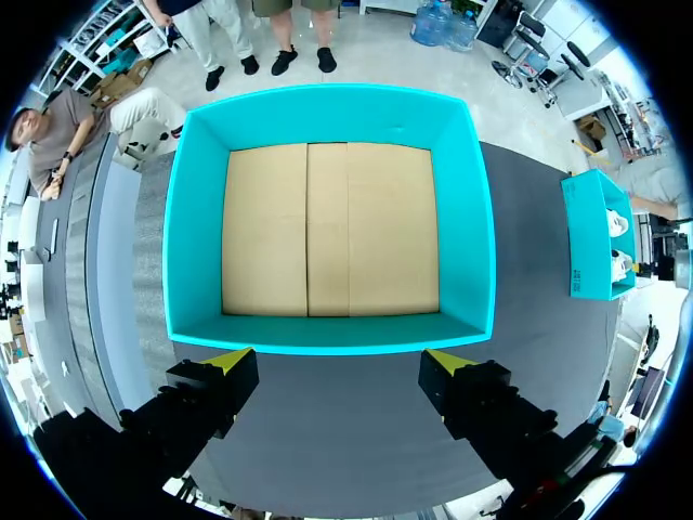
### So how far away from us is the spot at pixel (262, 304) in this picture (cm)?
33.5

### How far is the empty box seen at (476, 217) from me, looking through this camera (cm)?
23.1

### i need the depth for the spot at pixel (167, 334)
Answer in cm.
34.0

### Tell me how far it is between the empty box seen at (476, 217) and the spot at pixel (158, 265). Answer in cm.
53.4

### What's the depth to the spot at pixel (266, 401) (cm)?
34.2

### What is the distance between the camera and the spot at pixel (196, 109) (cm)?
20.3

